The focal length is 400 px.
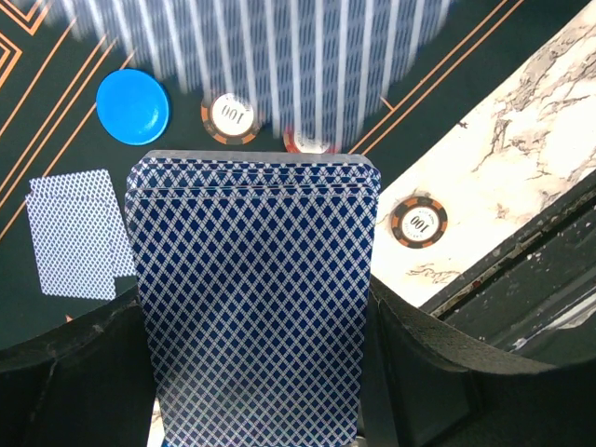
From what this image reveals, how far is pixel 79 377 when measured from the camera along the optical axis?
7.2cm

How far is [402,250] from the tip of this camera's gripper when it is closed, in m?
0.190

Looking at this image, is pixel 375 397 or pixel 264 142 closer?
pixel 375 397

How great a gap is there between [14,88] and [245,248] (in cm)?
26.6

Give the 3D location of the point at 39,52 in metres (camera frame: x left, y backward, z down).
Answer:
(0.172, -0.260, -0.114)

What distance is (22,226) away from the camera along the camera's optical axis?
1.004 feet

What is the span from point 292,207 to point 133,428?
70mm

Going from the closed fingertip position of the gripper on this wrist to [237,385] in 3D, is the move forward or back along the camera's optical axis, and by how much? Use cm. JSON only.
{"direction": "back", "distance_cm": 3.1}

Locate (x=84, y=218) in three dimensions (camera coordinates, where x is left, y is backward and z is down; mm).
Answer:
(165, -303, -4)

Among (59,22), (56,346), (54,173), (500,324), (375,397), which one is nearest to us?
(56,346)

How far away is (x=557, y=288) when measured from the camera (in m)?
0.327

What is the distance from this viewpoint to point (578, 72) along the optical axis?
0.268m

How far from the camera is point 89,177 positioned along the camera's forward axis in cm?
29.1

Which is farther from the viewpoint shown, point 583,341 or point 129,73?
point 583,341

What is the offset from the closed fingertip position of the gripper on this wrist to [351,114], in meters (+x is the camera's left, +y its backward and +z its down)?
(-0.049, -0.127, -0.095)

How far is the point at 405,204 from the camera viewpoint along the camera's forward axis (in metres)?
0.293

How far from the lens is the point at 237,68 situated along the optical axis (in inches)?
10.42

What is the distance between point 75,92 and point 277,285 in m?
0.244

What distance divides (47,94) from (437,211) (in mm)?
285

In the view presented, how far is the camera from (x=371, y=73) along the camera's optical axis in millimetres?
266

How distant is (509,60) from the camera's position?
0.264 metres

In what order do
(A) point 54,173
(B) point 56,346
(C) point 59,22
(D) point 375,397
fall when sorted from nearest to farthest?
(B) point 56,346, (D) point 375,397, (C) point 59,22, (A) point 54,173

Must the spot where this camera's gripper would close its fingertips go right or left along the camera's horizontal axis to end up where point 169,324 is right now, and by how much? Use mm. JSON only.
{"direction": "left", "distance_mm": 23}

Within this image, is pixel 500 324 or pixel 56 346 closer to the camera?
pixel 56 346

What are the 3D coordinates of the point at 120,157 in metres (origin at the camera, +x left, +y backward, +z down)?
(0.128, -0.286, -0.047)

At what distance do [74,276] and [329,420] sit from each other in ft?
0.904

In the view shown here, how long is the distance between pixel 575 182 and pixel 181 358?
0.994 feet
